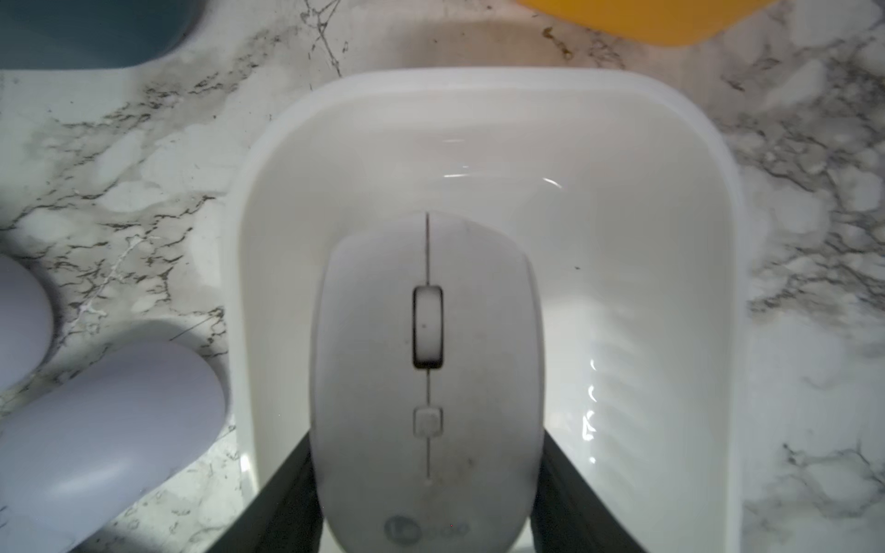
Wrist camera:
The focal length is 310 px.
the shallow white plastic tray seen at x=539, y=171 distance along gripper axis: 10 cm.
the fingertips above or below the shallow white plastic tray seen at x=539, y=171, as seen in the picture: Below.
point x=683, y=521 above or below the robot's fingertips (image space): Below.
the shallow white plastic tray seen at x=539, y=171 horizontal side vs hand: Right.
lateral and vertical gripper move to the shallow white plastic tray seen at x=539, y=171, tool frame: 5 cm right / 6 cm up.
